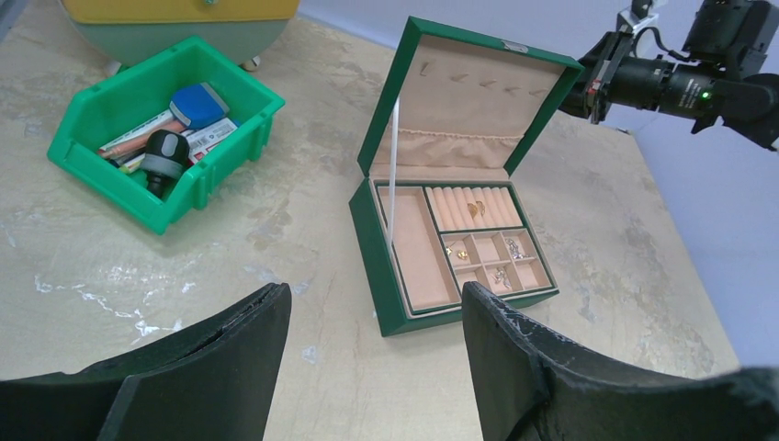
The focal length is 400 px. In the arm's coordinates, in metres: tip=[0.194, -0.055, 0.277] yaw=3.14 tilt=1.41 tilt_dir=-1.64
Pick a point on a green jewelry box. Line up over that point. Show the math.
Green jewelry box: pixel (477, 87)
Spot straight below the gripper: (265, 396)
Error right in the picture ≈ 0.151 m
Error up in the picture ≈ 0.301 m
Picture right, in the arm's axes = (cos(yaw), sin(yaw)) = (cos(3.14), sin(3.14)) = (-1.000, 0.002)
Picture up, in the arm's axes = (-sin(yaw), cos(yaw)) = (-0.002, -1.000)
Move = error right * picture right + error up * picture up = 0.151 * (-1.000, 0.002) + 0.301 * (-0.002, -1.000) = (-0.152, -0.301) m
Target = tip + move = (0.194, -0.055) + (-0.152, -0.301) = (0.042, -0.356) m
Distance to move = sqrt((-0.152)^2 + (-0.301)^2) = 0.337 m
Lined up to begin with (within 0.02 m)? 0.337 >= 0.02, so no
